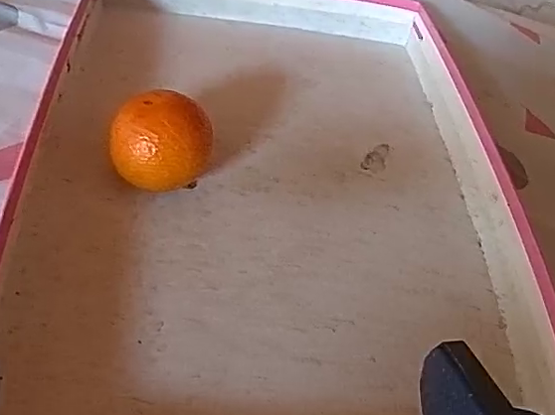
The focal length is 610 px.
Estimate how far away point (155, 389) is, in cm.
17.9
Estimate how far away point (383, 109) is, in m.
0.30
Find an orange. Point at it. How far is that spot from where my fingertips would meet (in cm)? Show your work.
Where the fingertips would meet: at (206, 334), depth ≈ 13.1 cm
Orange: at (159, 141), depth ≈ 21.5 cm
Ahead = object depth - fingertip depth = 21.5 - 13.1 = 8.4 cm
Right of the fingertips ≈ -1.7 cm
Down from the fingertips ≈ -4.7 cm
Distance = √(ahead² + right² + down²) = √(8.4² + (-1.7)² + (-4.7)²) = 9.8 cm
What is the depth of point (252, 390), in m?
0.18
